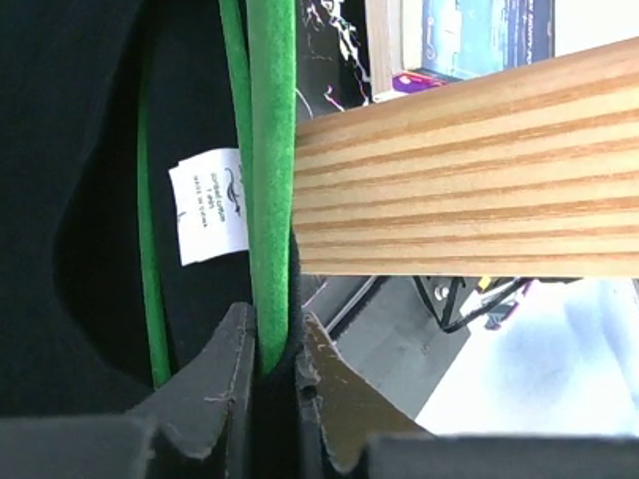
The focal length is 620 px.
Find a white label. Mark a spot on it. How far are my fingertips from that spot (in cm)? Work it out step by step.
Where the fingertips would meet: at (280, 316), depth ≈ 14.9 cm
White label: at (211, 207), depth ≈ 17.4 cm
Ahead = object depth - fingertip depth = 17.4 - 14.9 = 2.5 cm
Right of the fingertips ≈ -2.0 cm
Down from the fingertips ≈ -2.7 cm
Distance = √(ahead² + right² + down²) = √(2.5² + (-2.0)² + (-2.7)²) = 4.2 cm
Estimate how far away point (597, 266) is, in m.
0.138
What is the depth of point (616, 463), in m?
0.033
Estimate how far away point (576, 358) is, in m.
0.754
